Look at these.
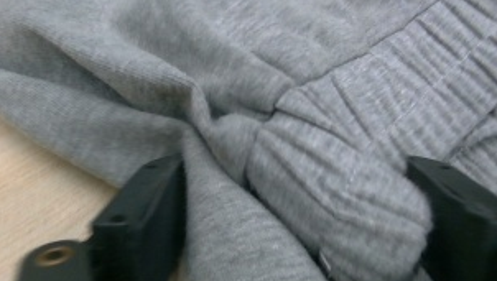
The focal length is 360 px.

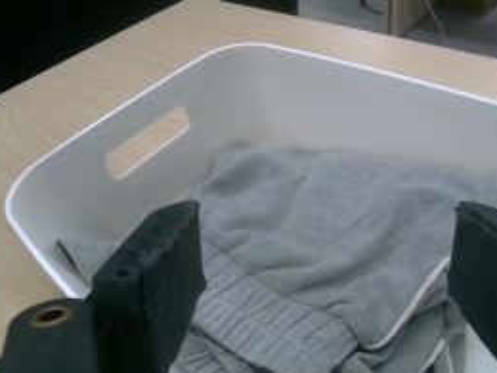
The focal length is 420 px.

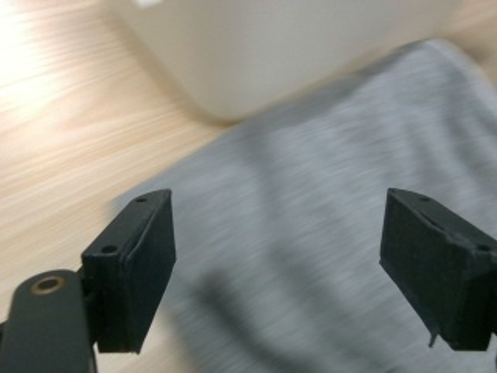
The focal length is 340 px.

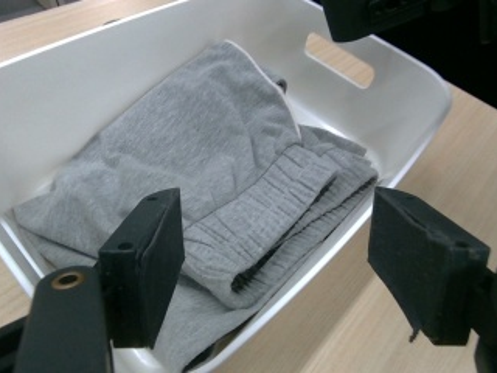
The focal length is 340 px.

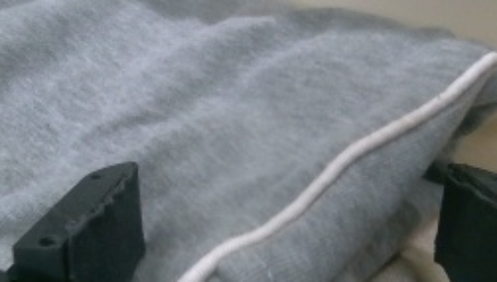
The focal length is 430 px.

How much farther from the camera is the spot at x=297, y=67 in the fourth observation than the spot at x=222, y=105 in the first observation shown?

224 millimeters

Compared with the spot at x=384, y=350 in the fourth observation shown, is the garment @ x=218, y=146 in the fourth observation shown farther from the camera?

yes

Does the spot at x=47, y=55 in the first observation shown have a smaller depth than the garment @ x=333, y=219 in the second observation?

yes

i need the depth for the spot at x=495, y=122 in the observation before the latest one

374 millimeters

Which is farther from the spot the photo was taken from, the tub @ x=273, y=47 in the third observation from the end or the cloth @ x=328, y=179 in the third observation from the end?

the cloth

